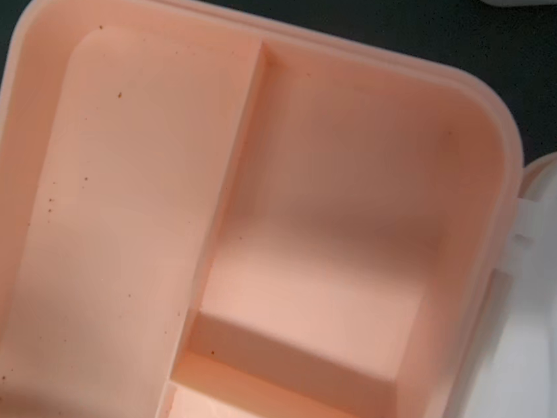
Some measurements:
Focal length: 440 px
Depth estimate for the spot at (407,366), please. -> Approximately 162 millimeters.
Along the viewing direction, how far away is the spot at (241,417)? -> Approximately 165 millimeters.
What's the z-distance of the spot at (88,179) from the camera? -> Approximately 168 millimeters.
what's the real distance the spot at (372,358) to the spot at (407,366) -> Approximately 11 millimeters.
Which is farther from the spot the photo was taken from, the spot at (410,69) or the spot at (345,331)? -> The spot at (345,331).
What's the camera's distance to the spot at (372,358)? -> Approximately 165 millimeters.
